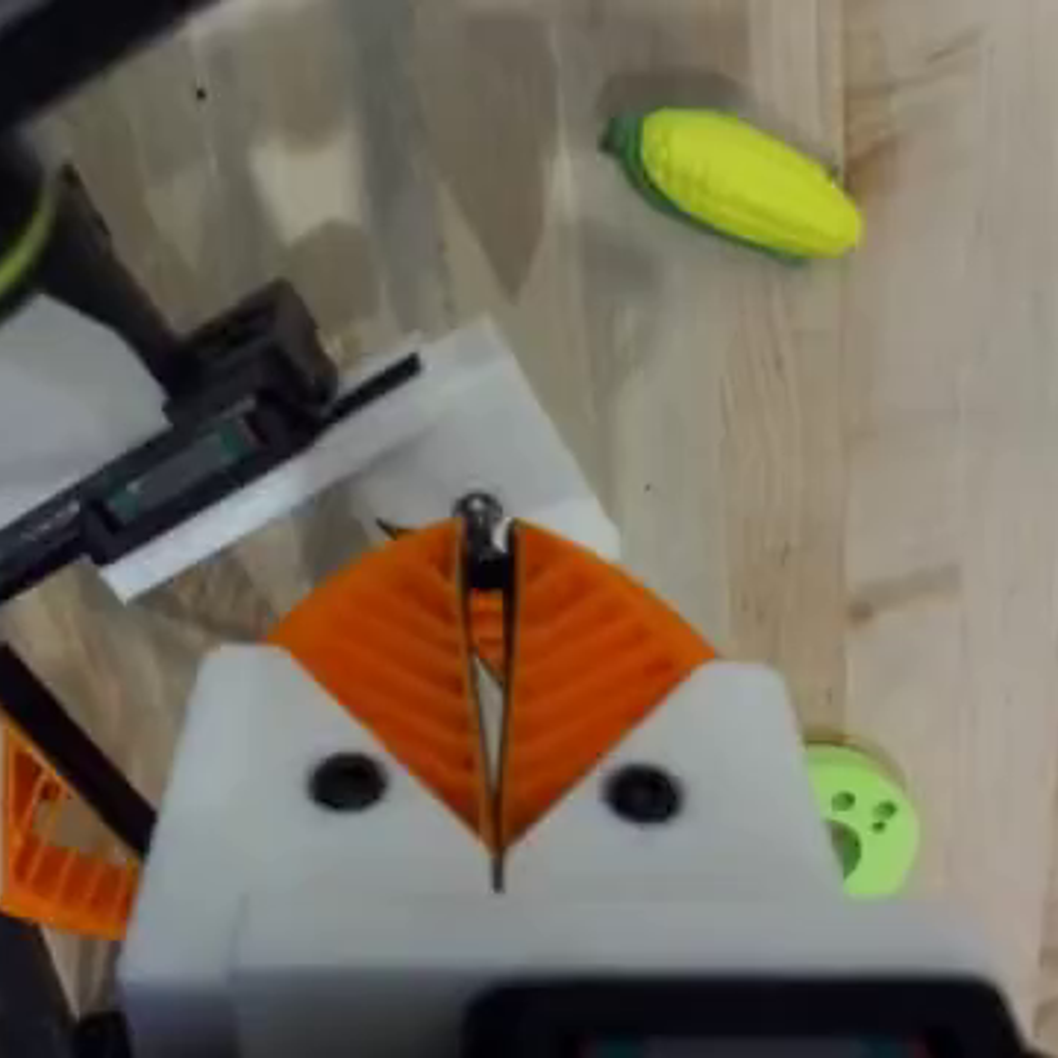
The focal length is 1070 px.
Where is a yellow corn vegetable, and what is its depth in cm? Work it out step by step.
Position in the image: (712, 171)
Edge pixels: (608, 126), (860, 231)
Apparent size = √((860 − 608)² + (231 − 126)²) = 273 px
True size ≈ 8.9 cm
Depth = focal length × true size / apparent size = 1070 × 8.9 / 273 = 34.9 cm
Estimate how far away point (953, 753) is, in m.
0.459
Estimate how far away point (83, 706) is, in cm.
43.3
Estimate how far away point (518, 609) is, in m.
0.174
